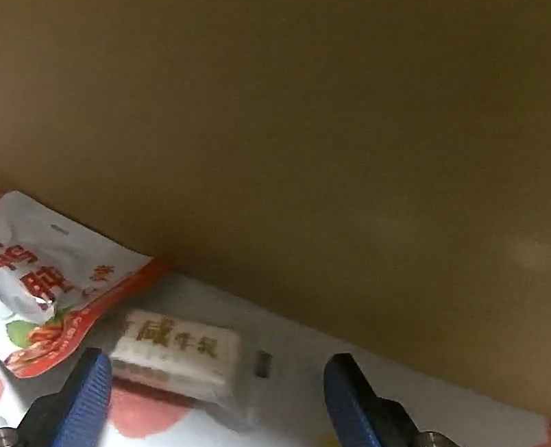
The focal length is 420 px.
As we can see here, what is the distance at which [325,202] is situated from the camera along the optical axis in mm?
89

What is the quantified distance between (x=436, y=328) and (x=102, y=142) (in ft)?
0.338

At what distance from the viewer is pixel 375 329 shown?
0.119m

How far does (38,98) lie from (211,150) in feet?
0.188

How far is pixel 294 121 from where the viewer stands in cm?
7.6

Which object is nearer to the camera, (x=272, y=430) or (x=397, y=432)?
(x=397, y=432)

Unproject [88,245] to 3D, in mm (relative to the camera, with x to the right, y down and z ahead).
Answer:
(-72, 8, 151)

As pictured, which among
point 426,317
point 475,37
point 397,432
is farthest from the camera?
point 426,317

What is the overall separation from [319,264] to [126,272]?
79mm

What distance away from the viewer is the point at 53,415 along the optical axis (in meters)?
0.076

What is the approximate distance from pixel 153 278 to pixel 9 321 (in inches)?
2.11

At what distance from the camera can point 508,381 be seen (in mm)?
108

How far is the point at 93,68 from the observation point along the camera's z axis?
8.5 centimetres

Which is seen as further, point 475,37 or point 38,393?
point 38,393

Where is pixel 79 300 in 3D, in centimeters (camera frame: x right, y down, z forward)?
(-6.9, 2.7, 13.6)

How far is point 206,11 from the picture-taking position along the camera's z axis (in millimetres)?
64

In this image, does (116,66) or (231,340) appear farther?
(231,340)

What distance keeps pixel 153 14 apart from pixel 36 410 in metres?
0.087

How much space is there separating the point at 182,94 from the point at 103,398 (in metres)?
0.085

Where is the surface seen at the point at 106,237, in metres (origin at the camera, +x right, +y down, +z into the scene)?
(-0.065, 0.005, 0.153)

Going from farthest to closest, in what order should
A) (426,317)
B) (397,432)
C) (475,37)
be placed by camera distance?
1. (426,317)
2. (397,432)
3. (475,37)

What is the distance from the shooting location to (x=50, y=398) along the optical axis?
0.082 metres

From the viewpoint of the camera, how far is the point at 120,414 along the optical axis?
115mm
